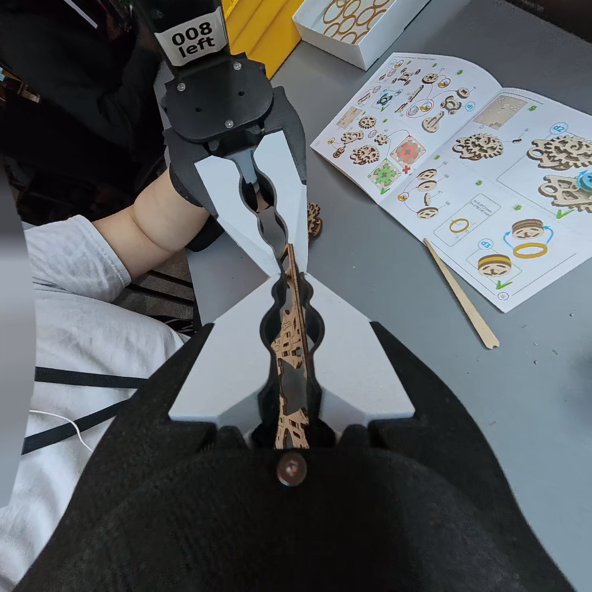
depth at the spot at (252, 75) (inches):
6.6
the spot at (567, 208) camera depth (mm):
180
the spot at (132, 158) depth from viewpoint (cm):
107.2
